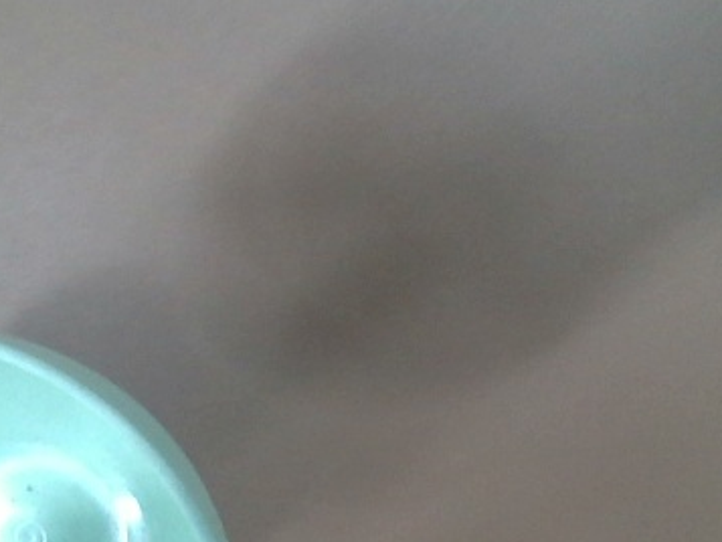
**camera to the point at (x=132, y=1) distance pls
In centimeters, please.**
27.2 cm

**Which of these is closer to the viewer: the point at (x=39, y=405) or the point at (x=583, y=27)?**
the point at (x=39, y=405)

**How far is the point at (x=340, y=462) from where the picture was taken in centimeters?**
32.1 cm

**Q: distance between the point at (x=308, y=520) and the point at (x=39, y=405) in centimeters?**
18.3 cm

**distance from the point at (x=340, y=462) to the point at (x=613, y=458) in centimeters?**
10.9 cm

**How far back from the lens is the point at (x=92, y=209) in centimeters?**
29.3 cm

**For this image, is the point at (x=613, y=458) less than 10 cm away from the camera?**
nope

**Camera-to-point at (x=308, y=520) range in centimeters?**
33.0 cm

